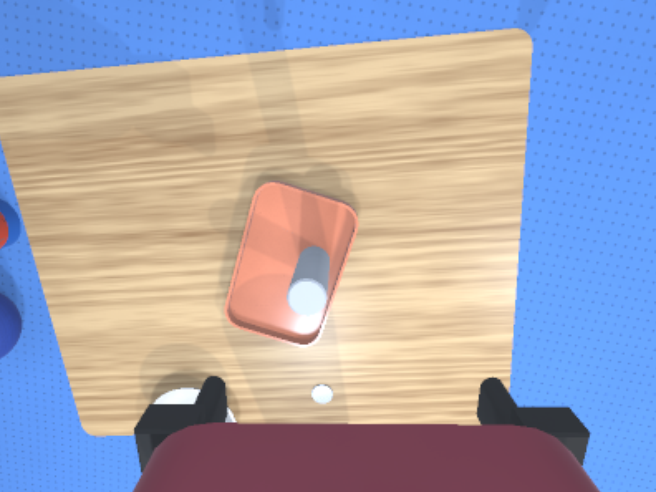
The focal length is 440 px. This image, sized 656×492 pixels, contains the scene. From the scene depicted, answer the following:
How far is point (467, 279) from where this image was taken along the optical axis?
37.0 cm

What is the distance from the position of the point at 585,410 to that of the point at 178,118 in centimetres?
43.0

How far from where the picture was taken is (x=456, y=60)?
1.085 feet

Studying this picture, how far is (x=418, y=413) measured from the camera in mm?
404

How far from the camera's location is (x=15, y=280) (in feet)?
1.257

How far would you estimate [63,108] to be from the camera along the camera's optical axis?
34.6 cm

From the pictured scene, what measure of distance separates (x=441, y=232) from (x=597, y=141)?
0.424 ft

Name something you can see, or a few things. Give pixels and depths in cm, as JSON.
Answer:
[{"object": "coin", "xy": [322, 393], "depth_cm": 39.9}, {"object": "tray", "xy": [275, 254], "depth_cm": 36.7}, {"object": "cylinder", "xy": [310, 282], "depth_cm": 28.1}]

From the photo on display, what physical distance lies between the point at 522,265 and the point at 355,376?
0.562ft

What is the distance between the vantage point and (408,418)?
40.5cm

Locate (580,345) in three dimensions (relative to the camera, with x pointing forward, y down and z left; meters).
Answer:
(0.383, 0.087, -0.217)

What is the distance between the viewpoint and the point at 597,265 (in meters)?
0.365

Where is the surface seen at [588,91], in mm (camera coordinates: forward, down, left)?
(334, -110, -188)

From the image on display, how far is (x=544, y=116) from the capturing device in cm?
33.9
